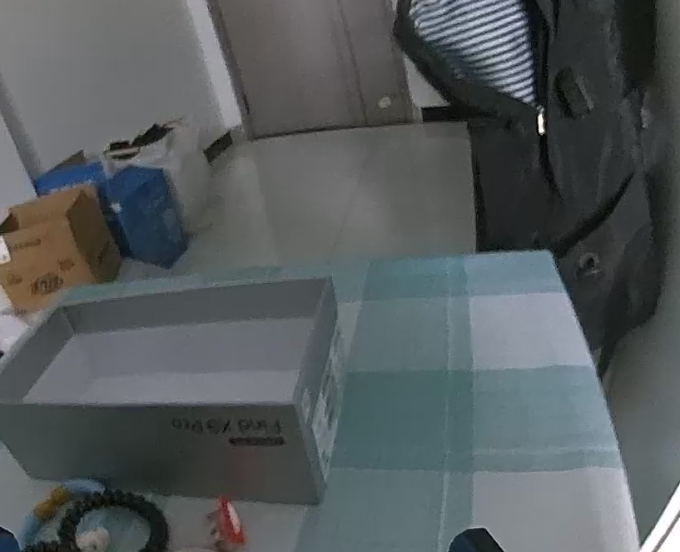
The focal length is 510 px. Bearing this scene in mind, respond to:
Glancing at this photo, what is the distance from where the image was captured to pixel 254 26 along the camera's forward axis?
231.0cm

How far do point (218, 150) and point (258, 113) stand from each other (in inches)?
11.61

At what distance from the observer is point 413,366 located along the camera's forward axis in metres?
0.291

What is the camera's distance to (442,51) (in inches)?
15.02

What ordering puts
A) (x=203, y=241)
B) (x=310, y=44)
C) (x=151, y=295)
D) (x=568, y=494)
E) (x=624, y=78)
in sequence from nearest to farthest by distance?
(x=568, y=494)
(x=151, y=295)
(x=624, y=78)
(x=203, y=241)
(x=310, y=44)

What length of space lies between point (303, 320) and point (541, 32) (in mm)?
311

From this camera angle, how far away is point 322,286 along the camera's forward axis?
0.270 meters

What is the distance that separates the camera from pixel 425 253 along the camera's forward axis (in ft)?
4.269

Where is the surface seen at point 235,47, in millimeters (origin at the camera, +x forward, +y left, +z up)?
(2377, 460, 1173)

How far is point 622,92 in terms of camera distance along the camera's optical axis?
0.345m

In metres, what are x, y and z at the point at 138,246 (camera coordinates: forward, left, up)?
(1.306, 0.532, 0.093)

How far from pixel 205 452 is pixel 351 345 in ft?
0.435

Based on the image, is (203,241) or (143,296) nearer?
(143,296)

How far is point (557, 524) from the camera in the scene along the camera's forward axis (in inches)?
7.31

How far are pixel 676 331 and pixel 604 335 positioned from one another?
3.60 inches

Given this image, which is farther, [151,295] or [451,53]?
[451,53]

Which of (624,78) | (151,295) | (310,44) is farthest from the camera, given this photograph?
(310,44)

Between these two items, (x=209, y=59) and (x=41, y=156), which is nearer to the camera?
(x=41, y=156)

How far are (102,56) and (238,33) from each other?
0.919 m

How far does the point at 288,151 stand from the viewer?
7.492 feet

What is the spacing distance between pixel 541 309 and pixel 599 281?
116 millimetres

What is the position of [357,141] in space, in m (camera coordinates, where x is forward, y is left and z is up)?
(2.285, -0.095, 0.613)

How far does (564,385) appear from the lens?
0.840 ft
